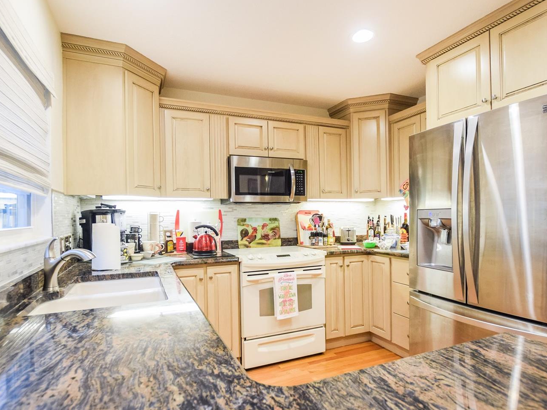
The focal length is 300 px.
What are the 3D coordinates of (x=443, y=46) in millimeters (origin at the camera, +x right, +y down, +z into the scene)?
(1252, -1168, 2137)

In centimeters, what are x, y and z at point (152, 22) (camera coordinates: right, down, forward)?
(-78, -118, 193)

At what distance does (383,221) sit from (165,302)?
2.98 metres

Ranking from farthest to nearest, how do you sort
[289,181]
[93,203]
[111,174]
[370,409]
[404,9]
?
1. [289,181]
2. [93,203]
3. [111,174]
4. [404,9]
5. [370,409]

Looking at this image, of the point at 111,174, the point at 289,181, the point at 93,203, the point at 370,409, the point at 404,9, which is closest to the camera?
the point at 370,409

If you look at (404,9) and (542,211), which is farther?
(404,9)

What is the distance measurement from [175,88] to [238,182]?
3.79 feet

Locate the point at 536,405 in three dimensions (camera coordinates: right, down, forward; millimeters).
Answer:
(422, 321, 465)

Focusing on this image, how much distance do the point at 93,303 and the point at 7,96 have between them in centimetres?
98

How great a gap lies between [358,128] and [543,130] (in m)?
1.94

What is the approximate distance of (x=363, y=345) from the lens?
2970mm

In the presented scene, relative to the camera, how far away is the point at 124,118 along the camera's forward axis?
225 centimetres

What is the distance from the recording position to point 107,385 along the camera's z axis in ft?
1.91

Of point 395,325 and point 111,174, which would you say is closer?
point 111,174

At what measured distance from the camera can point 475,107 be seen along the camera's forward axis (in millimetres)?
1940

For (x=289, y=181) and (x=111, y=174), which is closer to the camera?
(x=111, y=174)

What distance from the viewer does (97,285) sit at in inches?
67.8

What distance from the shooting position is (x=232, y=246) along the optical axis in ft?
10.4

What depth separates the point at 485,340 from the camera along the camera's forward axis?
75 cm

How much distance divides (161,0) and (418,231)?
225cm

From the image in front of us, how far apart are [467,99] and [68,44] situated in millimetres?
2763

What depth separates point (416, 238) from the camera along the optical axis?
218 cm

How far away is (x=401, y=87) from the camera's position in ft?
9.69
